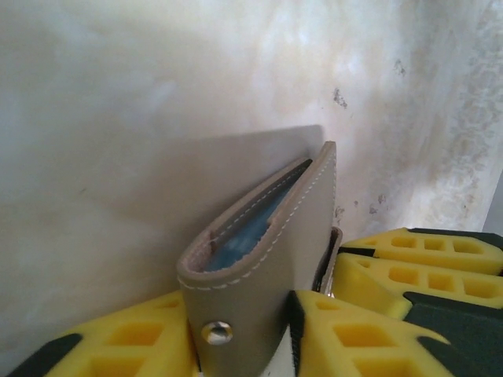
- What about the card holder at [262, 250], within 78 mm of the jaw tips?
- yep
